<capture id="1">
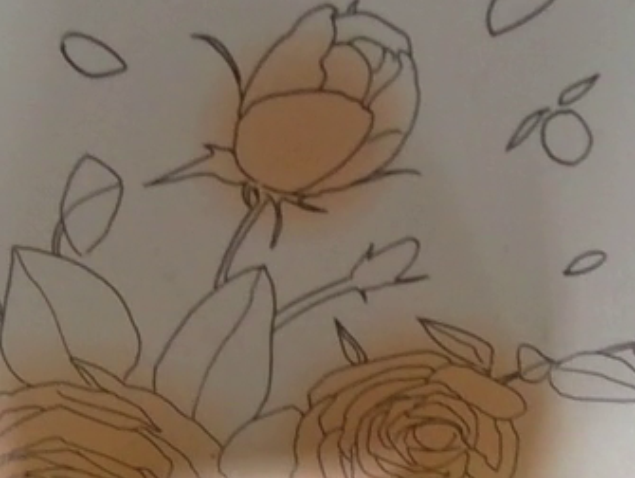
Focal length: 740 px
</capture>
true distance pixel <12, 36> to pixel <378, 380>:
2.0 inches.
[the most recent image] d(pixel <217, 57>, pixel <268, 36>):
0.2 inches.
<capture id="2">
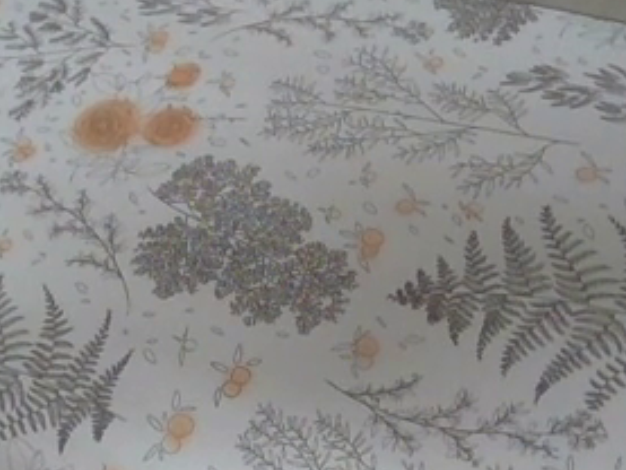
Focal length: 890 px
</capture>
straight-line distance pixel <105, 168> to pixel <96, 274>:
2.8 inches.
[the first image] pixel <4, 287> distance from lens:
3.0 inches.
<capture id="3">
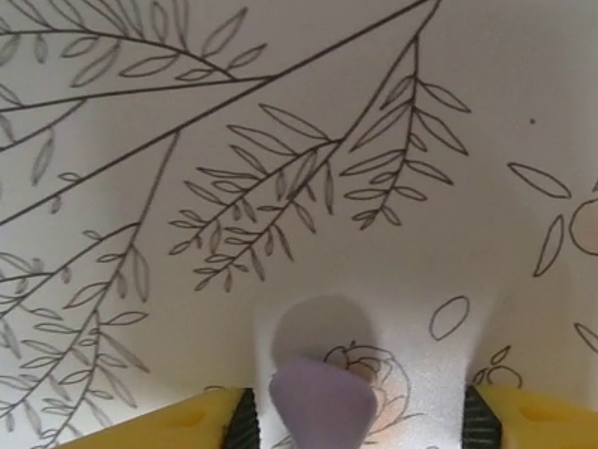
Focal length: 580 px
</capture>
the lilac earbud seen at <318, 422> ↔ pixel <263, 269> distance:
0.9 inches.
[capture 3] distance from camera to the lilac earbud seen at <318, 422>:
3.3 inches.
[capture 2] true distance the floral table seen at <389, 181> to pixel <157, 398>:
6.5 inches.
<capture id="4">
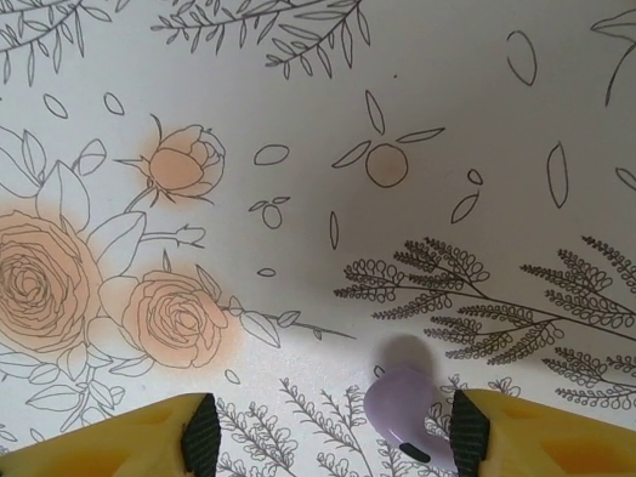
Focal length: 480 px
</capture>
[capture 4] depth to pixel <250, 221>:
4.4 inches.
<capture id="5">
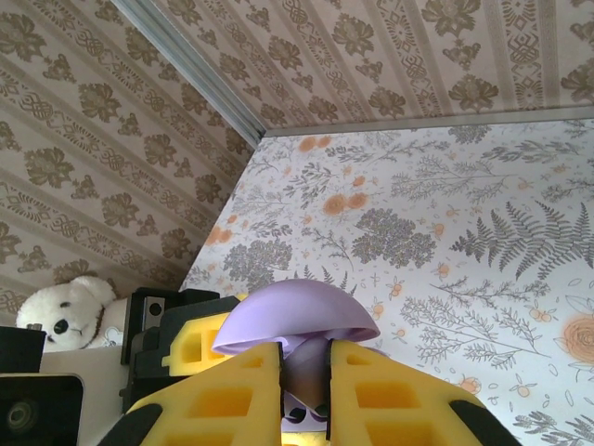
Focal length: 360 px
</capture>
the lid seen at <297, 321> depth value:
3.6 inches.
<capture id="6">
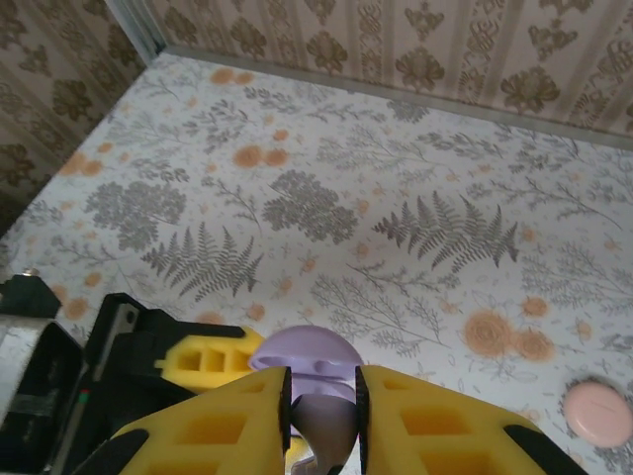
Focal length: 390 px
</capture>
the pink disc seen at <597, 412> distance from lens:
12.5 inches.
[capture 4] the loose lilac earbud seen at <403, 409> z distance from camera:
4.2 inches.
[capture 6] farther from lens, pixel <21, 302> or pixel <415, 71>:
Pixel <415, 71>.
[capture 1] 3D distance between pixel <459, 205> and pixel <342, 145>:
0.5 inches.
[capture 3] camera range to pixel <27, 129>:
3.4 inches.
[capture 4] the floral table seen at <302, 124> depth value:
4.1 inches.
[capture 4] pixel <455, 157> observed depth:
3.9 inches.
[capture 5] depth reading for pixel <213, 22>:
24.8 inches.
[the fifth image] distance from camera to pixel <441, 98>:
22.2 inches.
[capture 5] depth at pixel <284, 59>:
25.2 inches.
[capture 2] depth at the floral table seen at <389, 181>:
18.5 inches.
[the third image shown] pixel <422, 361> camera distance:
3.6 inches.
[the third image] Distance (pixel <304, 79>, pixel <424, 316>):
1.5 inches.
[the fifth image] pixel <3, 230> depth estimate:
21.7 inches.
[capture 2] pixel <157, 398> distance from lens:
16.6 inches.
